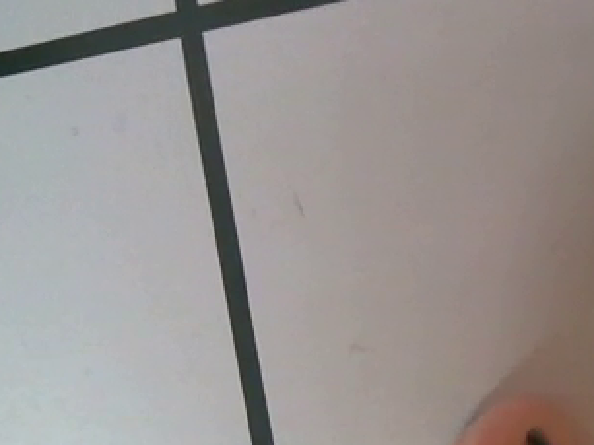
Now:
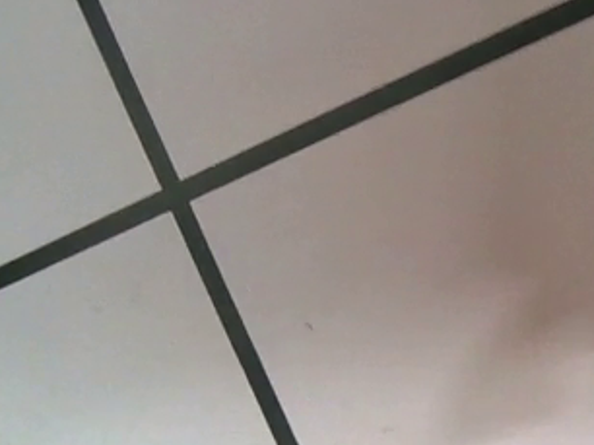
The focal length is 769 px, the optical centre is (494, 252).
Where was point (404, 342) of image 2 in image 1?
[401, 253]
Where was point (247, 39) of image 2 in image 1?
out of view
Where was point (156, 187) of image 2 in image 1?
[170, 7]
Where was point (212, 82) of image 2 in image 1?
out of view
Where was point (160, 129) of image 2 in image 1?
out of view
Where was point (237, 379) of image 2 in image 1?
[206, 248]
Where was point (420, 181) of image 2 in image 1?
[466, 70]
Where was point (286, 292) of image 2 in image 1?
[283, 162]
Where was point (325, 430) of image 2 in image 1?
[287, 330]
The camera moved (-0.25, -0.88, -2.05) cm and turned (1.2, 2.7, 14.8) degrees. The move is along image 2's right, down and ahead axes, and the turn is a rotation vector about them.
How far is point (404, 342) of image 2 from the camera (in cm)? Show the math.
In image 1: (401, 253)
Lens distortion: small
Corrected for the turn = (401, 253) rotated by (-1.2, -2.7, -14.8) degrees = (370, 298)
Disparity in y = 298 - 342 = -44 px
Pixels from centre = 298 - 252 = 46 px
Depth = (focal length * move down - pixels from centre * move ahead) / disparity = (769 * (-0.88) - 46 * (-2.05)) / (-44) = (-676.72 - (-94.3)) / (-44) = -582.42 / (-44) = 13.2 cm
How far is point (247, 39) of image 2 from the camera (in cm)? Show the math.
In image 1: out of view, so can't triangulate
Estimated depth: about 12.8 cm
